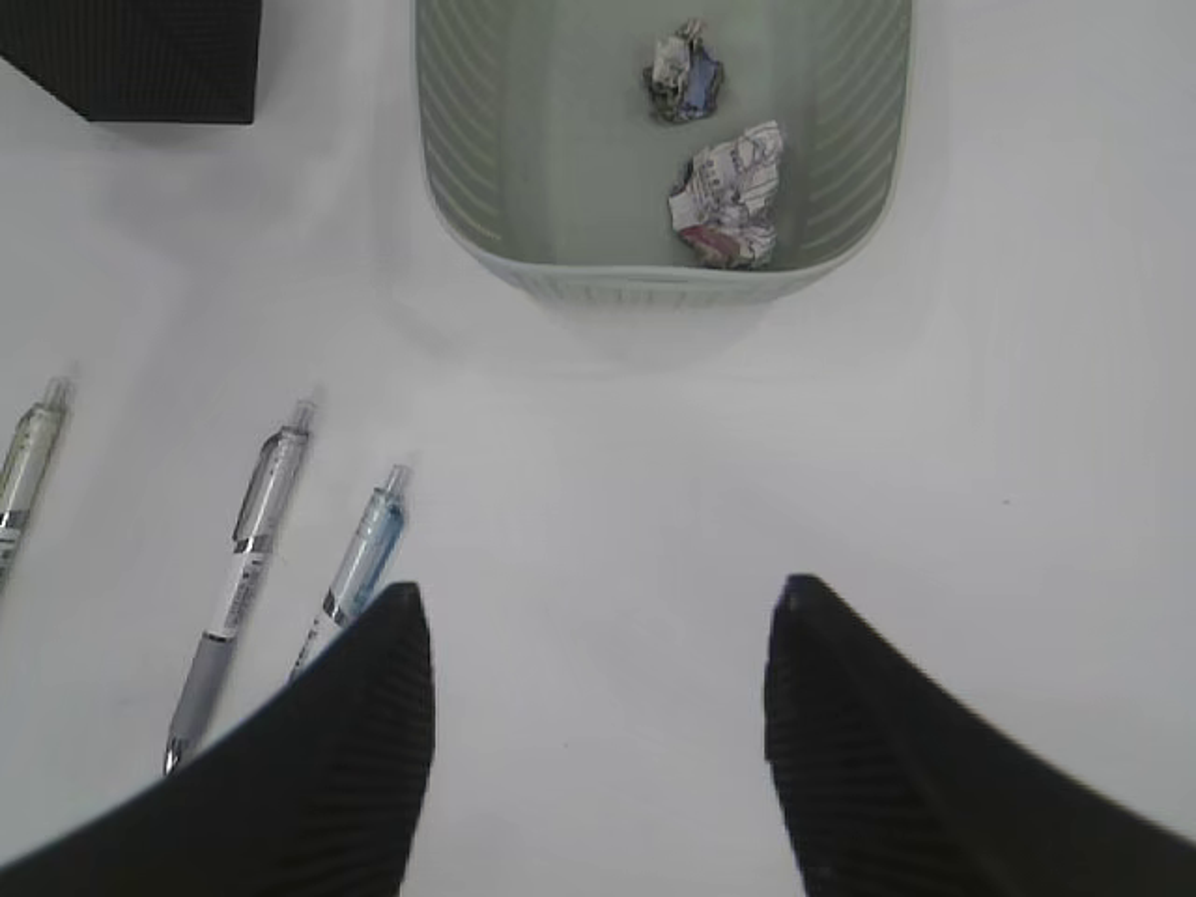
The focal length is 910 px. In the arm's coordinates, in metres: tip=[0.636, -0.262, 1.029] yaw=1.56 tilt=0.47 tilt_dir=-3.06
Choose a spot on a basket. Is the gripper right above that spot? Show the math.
Basket: at (469, 204)
Where the gripper would land: (613, 501)
Error right in the picture ≈ -0.049 m
Error up in the picture ≈ 0.107 m
Picture right, in the arm's axes = (cos(yaw), sin(yaw)) = (cos(1.56), sin(1.56)) = (0.011, 1.000)
Picture up, in the arm's axes = (-sin(yaw), cos(yaw)) = (-1.000, 0.011)
Move = error right × picture right + error up × picture up = -0.049 × (0.011, 1.000) + 0.107 × (-1.000, 0.011) = (-0.108, -0.048) m
New position = tip + move = (0.636, -0.262) + (-0.108, -0.048) = (0.528, -0.310) m
Length of the move = √((-0.108)² + (-0.048)²) = 0.118 m
Lined up (within 0.02 m)? 0.118 ≥ 0.02, so no
